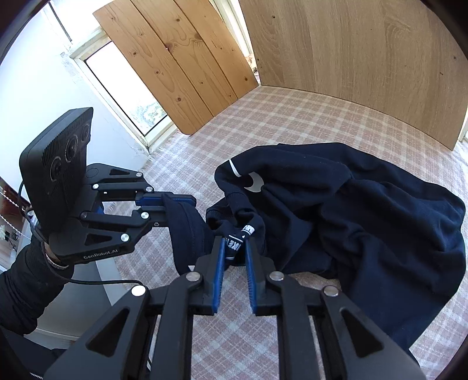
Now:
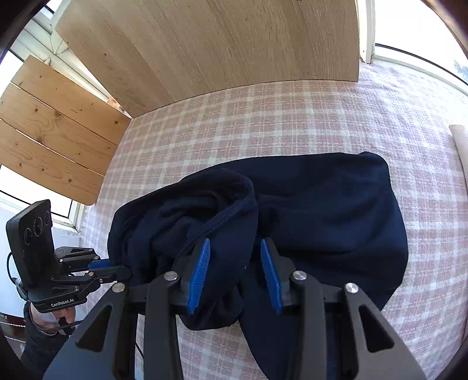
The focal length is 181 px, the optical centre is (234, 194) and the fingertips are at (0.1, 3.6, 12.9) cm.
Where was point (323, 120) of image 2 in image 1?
[430, 165]
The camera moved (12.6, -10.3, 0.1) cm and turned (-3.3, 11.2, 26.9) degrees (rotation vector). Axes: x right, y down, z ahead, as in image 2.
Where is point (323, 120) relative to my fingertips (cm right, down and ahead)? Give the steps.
Match in image 1: (430, 165)
Lens distortion: too large to triangulate
Depth by eye ≈ 22.1 cm
Right of the camera ≈ 12.9 cm
Down from the camera ≈ -10.7 cm
Offset = (right, down, depth) - fingertips = (12.9, -10.7, 22.1) - (0.1, 3.6, 12.9) = (12.8, -14.3, 9.2) cm
Between the fingers? no
